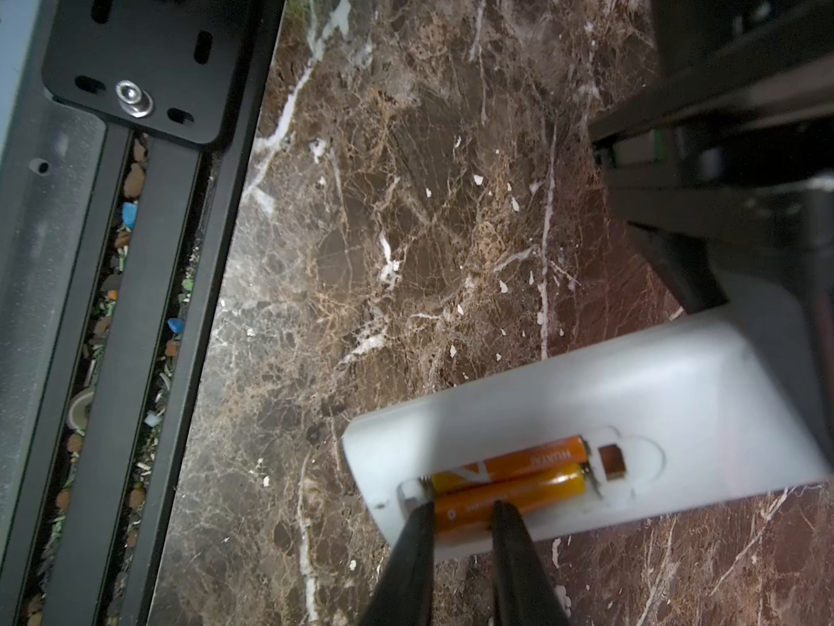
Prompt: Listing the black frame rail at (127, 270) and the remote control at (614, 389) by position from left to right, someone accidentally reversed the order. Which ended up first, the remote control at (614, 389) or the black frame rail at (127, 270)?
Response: the remote control

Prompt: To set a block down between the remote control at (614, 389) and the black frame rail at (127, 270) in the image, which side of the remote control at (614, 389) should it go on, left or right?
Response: left

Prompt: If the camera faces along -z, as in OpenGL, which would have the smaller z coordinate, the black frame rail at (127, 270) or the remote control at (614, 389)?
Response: the black frame rail

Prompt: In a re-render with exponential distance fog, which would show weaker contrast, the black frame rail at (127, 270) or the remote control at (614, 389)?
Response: the black frame rail

